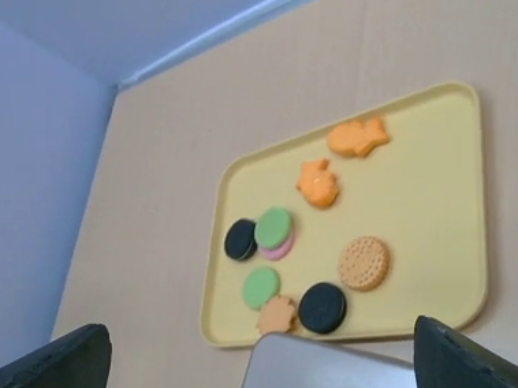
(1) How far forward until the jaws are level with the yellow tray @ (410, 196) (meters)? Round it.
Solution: Something like 0.26 meters.
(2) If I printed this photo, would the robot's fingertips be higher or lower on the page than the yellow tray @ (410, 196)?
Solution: In the photo, the robot's fingertips appear lower than the yellow tray @ (410, 196).
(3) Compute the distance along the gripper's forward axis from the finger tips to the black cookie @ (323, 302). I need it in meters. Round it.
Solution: I'd say 0.20 meters.
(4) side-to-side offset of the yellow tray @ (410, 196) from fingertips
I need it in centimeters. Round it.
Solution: 12 centimeters right to line up with the yellow tray @ (410, 196).
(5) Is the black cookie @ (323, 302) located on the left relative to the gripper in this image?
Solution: Nope
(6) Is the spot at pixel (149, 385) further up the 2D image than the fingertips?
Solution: Nope.
